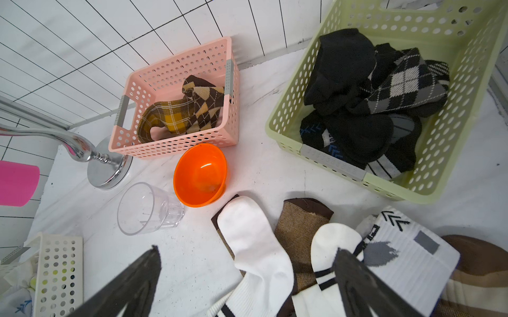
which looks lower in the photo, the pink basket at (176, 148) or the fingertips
The fingertips
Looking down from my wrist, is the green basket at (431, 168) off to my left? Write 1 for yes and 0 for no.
0
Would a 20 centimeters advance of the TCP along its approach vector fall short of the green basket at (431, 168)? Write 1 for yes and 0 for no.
0
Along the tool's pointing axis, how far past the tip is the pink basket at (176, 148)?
Around 29.1 centimeters
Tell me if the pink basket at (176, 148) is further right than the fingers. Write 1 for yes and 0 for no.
0
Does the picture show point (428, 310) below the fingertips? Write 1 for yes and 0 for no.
1
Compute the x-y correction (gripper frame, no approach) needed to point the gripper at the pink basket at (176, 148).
Left 15.7 centimeters / down 6.6 centimeters
